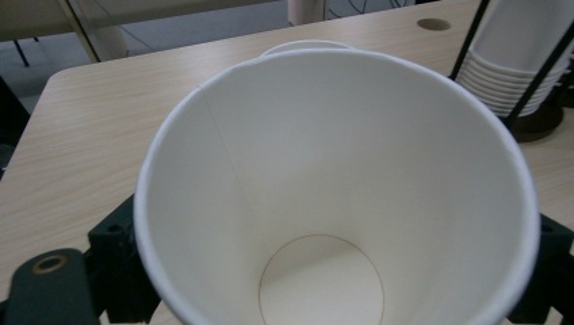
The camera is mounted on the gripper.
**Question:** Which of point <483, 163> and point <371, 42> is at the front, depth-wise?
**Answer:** Point <483, 163>

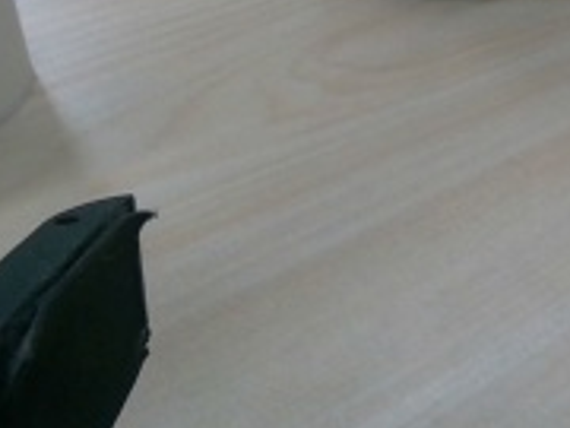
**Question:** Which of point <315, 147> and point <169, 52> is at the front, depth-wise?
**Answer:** Point <315, 147>

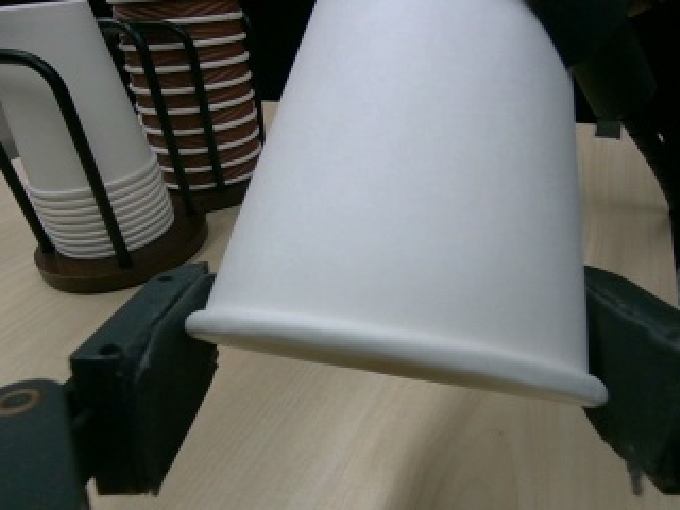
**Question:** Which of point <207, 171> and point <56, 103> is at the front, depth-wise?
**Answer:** Point <56, 103>

